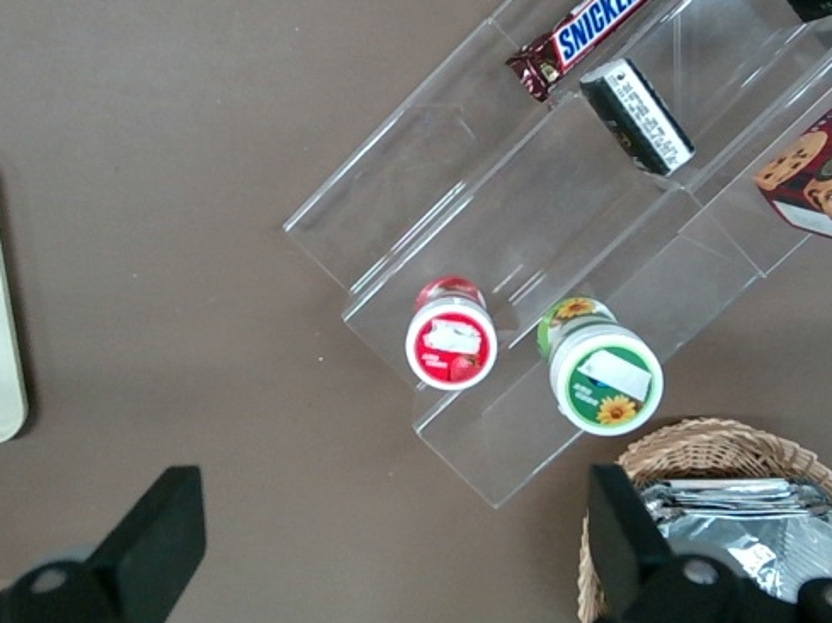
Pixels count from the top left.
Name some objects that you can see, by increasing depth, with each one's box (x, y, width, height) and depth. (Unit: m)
- white green yogurt cup: [538, 298, 126, 138], 0.330 m
- chocolate bar: [580, 60, 114, 115], 0.394 m

